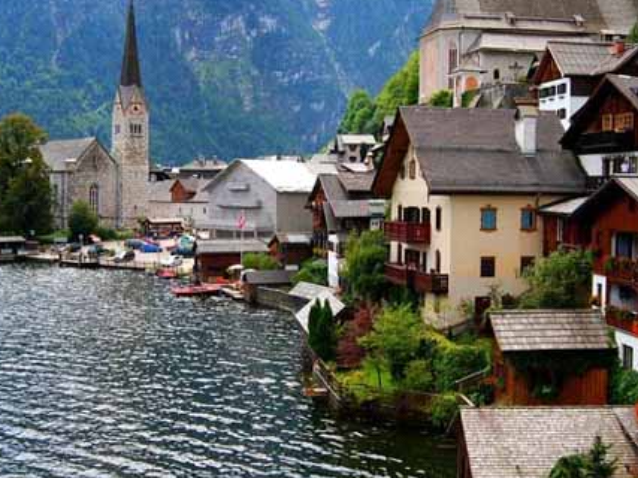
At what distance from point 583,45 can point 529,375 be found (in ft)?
110

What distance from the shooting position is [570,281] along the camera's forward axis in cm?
3679

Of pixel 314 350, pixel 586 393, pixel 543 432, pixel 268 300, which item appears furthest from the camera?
pixel 268 300

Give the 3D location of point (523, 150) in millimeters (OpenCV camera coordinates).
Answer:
(10057, -4376, 45863)

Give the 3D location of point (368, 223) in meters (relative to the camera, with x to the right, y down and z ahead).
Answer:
(3.42, -1.10, 64.82)

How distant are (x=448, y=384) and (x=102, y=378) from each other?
1841 centimetres

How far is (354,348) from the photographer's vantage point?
42840mm

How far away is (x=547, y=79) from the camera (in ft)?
190

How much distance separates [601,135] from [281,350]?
21.2 meters

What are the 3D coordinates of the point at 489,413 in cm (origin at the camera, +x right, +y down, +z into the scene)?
(458, 468, 2524)

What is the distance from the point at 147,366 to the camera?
4877cm

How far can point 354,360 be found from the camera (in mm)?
42381

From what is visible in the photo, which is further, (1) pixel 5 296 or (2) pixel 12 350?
(1) pixel 5 296

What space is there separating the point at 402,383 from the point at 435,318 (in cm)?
663

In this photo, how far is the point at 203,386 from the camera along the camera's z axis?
4444 cm

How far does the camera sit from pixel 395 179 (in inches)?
2005

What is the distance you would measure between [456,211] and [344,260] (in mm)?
17804

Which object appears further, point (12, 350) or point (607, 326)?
point (12, 350)

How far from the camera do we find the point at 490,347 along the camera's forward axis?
38049mm

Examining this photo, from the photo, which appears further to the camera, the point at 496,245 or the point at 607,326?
the point at 496,245

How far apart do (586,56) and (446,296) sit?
20885 millimetres

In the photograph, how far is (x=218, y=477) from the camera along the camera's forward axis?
3146 centimetres

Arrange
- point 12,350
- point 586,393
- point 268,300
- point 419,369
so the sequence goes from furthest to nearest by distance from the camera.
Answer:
point 268,300 → point 12,350 → point 419,369 → point 586,393
